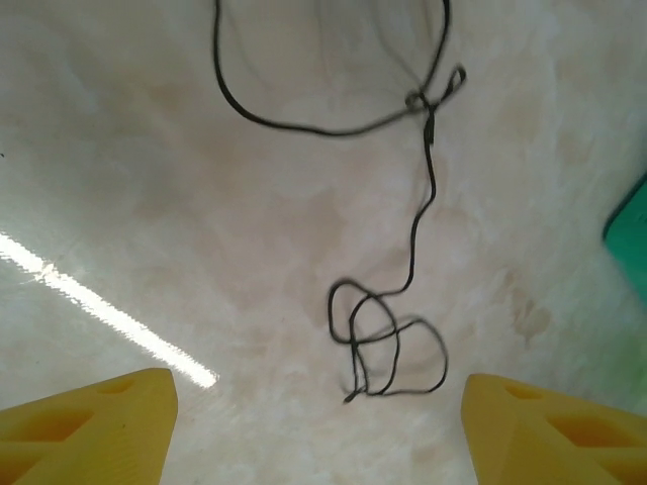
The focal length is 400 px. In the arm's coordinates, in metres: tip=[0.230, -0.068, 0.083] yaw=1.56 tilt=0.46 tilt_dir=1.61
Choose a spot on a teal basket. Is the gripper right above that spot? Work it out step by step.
Teal basket: pixel (625, 231)
Where the gripper would land: (236, 264)
Offset right in the picture ≈ 0.230 m
Offset up in the picture ≈ -0.021 m (measured in the arm's xy plane; from this camera angle, the point appears above the landing spot)
Picture right, in the arm's axes = (cos(yaw), sin(yaw)) = (cos(1.56), sin(1.56)) = (0.011, 1.000)
Picture up, in the arm's axes = (-sin(yaw), cos(yaw)) = (-1.000, 0.011)
Move = offset right × picture right + offset up × picture up = 0.230 × (0.011, 1.000) + (-0.021) × (-1.000, 0.011) = (0.024, 0.230) m
Goal = tip + move = (0.230, -0.068) + (0.024, 0.230) = (0.254, 0.162) m
Length of the move = √(0.024² + 0.230²) = 0.231 m
Lined up (within 0.02 m)? 0.231 ≥ 0.02, so no
